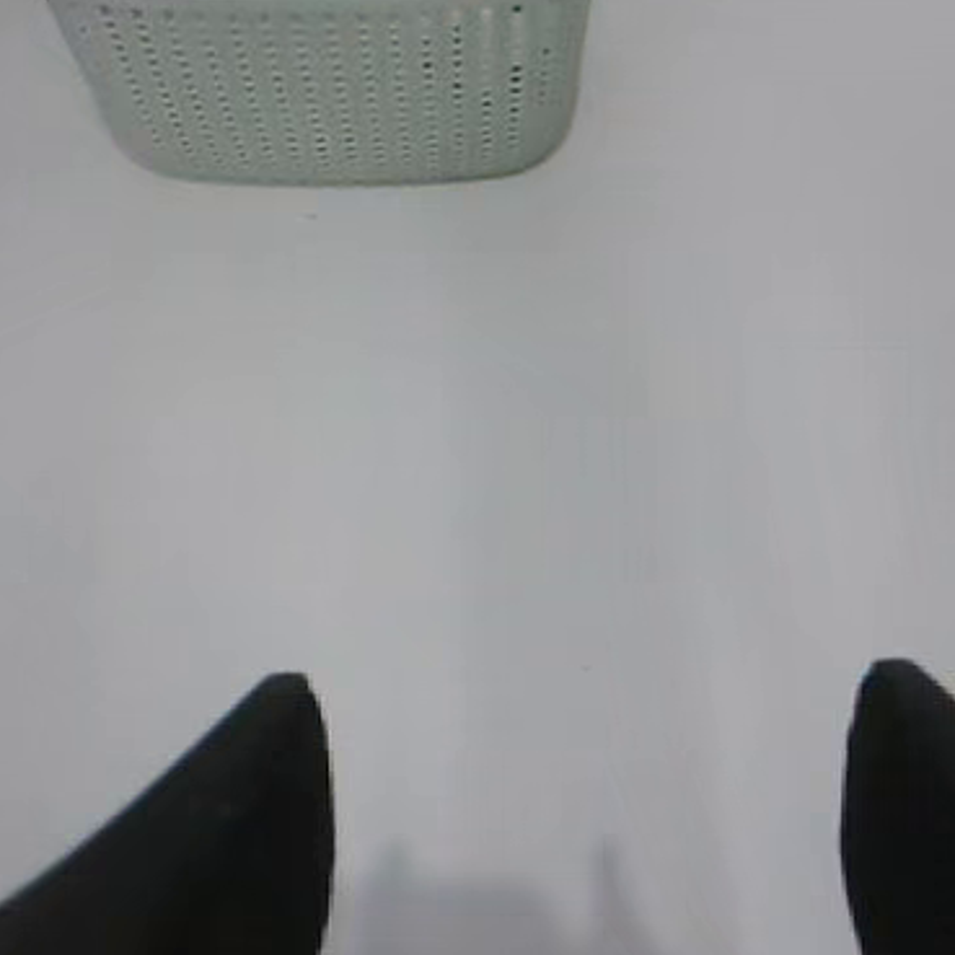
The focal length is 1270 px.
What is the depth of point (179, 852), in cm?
8.6
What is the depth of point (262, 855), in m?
0.098
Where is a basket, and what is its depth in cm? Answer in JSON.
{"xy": [322, 40], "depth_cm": 45.3}
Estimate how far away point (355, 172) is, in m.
0.505
